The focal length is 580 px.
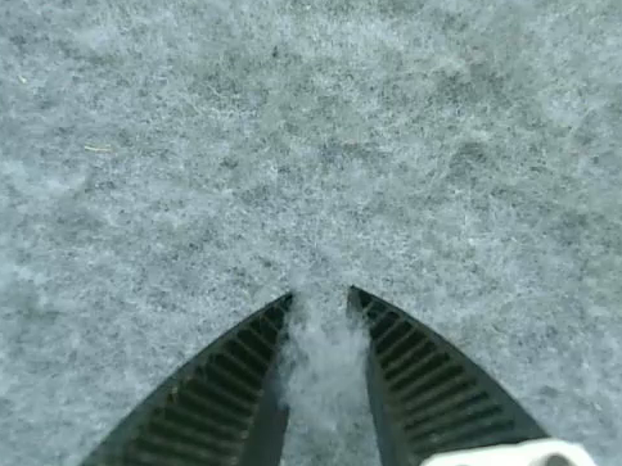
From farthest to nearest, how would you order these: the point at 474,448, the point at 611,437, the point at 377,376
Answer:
1. the point at 611,437
2. the point at 377,376
3. the point at 474,448

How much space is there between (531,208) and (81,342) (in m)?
0.109

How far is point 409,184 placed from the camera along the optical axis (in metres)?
0.135

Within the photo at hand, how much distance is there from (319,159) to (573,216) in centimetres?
6.0

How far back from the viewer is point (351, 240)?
135 millimetres

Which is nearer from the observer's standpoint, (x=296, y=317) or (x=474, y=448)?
(x=474, y=448)

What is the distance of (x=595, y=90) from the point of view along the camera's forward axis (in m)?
0.132

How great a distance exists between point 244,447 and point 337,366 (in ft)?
0.154

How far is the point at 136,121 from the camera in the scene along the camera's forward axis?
0.463ft

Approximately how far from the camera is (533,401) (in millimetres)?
130

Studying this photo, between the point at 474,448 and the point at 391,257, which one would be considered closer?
the point at 474,448

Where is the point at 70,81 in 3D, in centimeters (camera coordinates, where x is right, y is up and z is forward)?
(-5.8, 3.7, 14.3)

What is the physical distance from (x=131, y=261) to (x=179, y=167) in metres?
0.025

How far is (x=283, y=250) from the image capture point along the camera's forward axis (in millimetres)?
137

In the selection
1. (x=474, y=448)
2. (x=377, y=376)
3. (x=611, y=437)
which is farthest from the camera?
(x=611, y=437)

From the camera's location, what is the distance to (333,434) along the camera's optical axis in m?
0.134

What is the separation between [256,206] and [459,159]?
49 millimetres

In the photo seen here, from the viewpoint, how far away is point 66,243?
0.142 meters

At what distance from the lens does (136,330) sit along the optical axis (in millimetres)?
139

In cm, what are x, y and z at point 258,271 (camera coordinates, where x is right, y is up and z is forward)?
(-1.2, -0.9, 13.7)

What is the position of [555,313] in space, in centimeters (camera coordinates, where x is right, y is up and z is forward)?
(5.6, -1.8, 13.0)

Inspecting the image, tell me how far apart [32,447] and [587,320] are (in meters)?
0.131

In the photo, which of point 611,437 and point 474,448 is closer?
point 474,448
